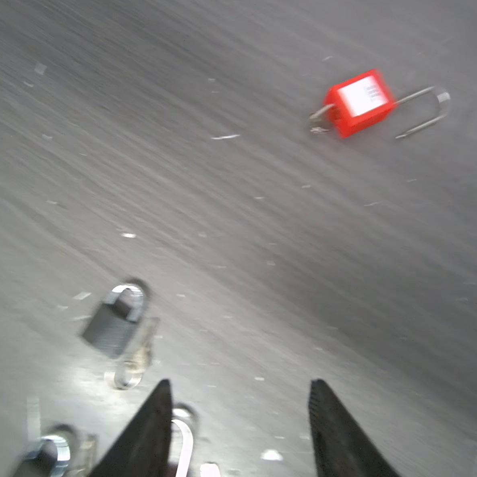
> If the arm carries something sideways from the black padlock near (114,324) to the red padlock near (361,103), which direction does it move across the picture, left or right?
right
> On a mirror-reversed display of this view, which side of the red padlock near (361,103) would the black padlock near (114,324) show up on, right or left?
right
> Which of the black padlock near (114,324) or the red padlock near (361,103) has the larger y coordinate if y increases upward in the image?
the red padlock
